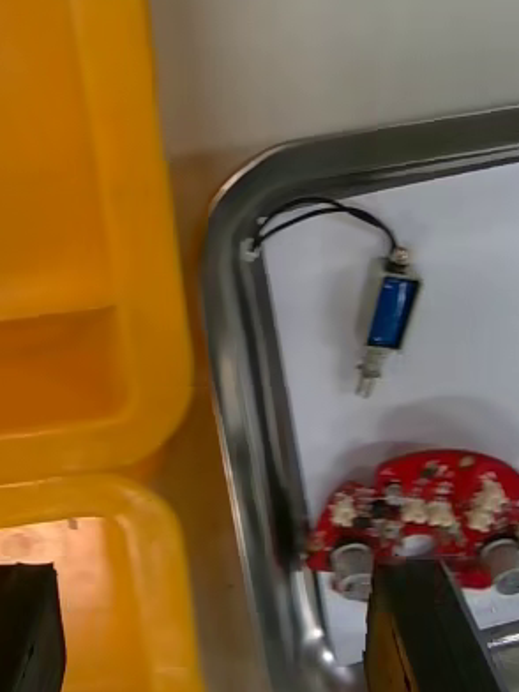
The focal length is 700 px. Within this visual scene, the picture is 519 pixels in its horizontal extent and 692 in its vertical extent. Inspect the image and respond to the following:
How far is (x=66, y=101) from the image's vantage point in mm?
207

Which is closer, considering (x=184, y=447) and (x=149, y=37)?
(x=149, y=37)

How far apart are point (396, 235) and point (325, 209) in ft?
0.09

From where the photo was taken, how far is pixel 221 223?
0.692 ft

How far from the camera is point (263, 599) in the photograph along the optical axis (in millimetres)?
276

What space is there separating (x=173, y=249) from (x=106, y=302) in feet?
0.27

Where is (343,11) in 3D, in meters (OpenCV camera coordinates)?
(0.027, -0.106, 0.210)

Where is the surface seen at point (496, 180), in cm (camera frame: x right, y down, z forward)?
(8.3, -5.8, 24.1)

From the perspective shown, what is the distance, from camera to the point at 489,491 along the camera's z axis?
281 millimetres

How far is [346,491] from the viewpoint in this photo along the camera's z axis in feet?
0.91

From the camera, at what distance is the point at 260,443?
256 millimetres

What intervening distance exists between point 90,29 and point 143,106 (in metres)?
0.02

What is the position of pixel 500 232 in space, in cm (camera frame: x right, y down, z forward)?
(8.6, -4.1, 25.0)

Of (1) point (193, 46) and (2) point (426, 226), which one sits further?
(2) point (426, 226)

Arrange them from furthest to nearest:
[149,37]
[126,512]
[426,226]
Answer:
[426,226] > [126,512] > [149,37]

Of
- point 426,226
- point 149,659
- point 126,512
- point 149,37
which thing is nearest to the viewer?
point 149,37

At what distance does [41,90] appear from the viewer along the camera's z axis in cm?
20.4

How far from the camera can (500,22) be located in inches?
8.62

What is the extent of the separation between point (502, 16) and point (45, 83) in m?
0.15

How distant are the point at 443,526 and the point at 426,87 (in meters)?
0.17

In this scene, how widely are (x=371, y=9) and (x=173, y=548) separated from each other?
0.571 feet

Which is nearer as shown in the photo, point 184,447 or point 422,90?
point 422,90

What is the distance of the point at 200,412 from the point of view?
0.866ft
